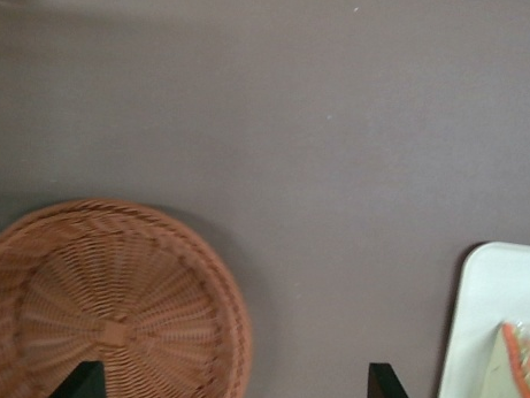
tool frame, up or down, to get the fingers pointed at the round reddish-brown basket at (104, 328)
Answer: down
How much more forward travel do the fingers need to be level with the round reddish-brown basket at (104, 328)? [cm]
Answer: about 29.7cm
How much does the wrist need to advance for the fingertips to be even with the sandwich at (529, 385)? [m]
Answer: about 0.245m
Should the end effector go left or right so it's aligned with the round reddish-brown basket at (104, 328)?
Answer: left
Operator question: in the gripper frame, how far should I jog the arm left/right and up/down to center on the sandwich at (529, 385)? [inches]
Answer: 10.4in to the right, 5.8in down
